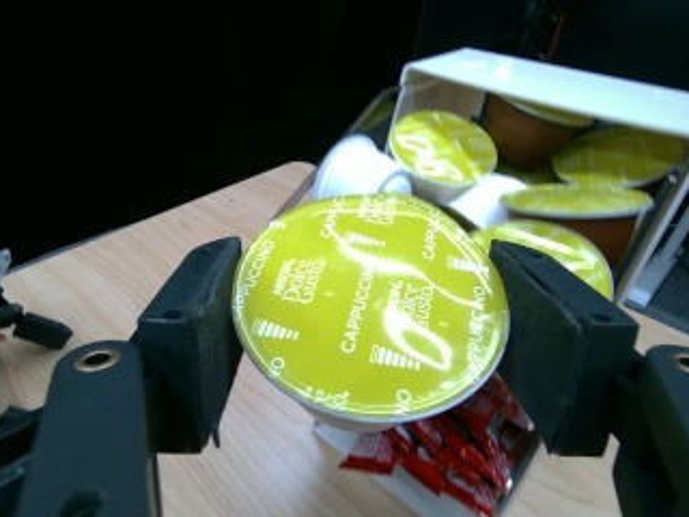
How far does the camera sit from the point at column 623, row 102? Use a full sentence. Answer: The point at column 623, row 102 is at a depth of 21cm.
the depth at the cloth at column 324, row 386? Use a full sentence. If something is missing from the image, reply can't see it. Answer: can't see it
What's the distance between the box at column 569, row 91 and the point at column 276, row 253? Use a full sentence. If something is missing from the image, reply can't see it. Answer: A string stretched from the box at column 569, row 91 to the point at column 276, row 253 would measure 19cm.
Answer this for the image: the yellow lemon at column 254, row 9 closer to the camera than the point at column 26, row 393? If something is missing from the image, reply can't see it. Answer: can't see it
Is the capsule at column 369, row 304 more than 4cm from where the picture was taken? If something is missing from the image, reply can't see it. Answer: Yes.
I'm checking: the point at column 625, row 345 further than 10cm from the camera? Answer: No.
